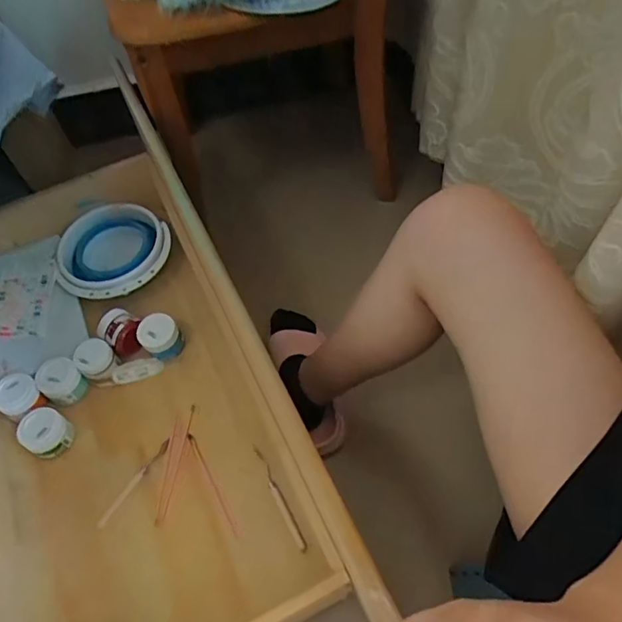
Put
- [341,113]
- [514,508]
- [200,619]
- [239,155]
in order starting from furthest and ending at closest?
[239,155]
[341,113]
[200,619]
[514,508]

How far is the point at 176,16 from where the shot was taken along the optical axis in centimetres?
66.8

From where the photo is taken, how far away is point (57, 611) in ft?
2.12

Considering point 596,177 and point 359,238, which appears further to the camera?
point 359,238

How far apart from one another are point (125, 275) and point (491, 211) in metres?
0.61

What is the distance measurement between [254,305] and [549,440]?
3.509 feet

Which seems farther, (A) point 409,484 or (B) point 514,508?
(A) point 409,484

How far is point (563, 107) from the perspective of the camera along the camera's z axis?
0.61 m

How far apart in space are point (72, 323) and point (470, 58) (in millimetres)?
718

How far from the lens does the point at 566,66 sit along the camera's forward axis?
1.796 ft

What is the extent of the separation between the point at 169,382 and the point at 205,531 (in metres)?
0.23

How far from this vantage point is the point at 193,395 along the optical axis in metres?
0.79

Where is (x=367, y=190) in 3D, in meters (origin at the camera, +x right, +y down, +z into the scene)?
(0.139, -0.299, 1.266)

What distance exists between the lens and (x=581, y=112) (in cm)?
61.7

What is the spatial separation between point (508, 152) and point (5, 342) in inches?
32.30

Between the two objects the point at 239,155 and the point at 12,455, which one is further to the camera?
the point at 239,155

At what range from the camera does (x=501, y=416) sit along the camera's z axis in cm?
46.5

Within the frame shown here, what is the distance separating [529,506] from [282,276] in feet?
3.31

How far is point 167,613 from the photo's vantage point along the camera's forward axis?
25.34 inches

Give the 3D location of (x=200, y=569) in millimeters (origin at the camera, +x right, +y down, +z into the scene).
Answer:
(-145, 339, 672)

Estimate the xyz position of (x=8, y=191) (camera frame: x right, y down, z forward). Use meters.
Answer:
(-0.602, -0.238, 1.018)

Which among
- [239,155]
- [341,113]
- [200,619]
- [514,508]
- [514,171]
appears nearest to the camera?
[514,508]

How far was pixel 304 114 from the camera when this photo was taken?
3.641ft
